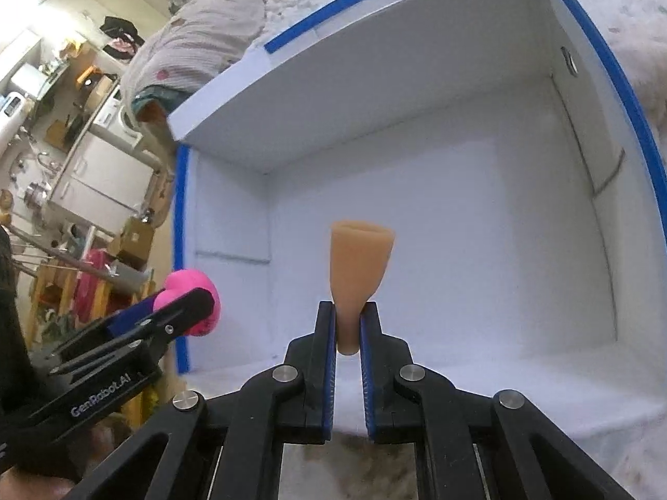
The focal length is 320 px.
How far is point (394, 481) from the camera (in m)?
0.197
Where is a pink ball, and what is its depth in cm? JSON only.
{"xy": [181, 282], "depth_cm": 18.4}
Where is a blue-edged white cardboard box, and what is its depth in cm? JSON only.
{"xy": [452, 104], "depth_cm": 25.5}
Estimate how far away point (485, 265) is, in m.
0.224
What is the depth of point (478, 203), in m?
0.233
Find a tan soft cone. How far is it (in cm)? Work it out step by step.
Position in the image: (359, 247)
Edge pixels: (358, 350), (363, 222)
Apparent size = √((363 − 358)² + (350 − 222)²) = 128 px
Real size ≈ 4.9 cm
Depth = focal length × real size ÷ apparent size = 320 × 4.9 ÷ 128 = 12.2 cm
